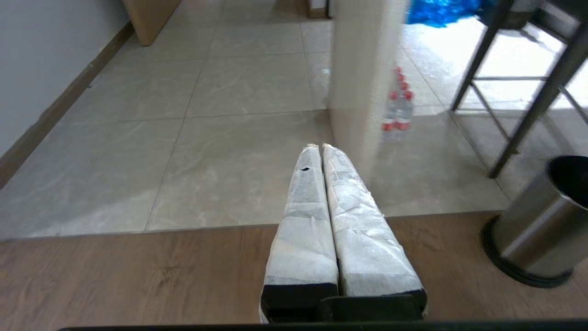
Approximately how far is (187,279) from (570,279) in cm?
107.7

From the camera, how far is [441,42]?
189.4cm

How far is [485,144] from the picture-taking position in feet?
4.02

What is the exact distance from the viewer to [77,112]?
1.45 m

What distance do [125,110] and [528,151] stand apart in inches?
70.71

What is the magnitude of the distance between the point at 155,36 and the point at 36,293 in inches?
70.24

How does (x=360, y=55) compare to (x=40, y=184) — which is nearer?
(x=360, y=55)

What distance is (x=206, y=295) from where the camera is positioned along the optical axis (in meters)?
0.83

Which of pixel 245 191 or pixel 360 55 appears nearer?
pixel 360 55

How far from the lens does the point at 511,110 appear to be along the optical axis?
1.38 meters

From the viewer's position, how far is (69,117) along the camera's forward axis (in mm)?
1431

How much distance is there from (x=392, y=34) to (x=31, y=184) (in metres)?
1.34

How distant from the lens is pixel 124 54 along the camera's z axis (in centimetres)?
189.9

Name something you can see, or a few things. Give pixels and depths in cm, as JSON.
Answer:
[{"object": "bin", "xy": [537, 229], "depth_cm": 73.0}]

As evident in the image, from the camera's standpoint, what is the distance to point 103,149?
1.26m

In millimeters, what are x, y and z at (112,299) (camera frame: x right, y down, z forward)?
(-500, 354, 826)

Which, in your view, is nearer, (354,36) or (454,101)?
(354,36)

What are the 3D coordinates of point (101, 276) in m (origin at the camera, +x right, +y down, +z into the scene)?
(-0.559, 0.307, 0.870)
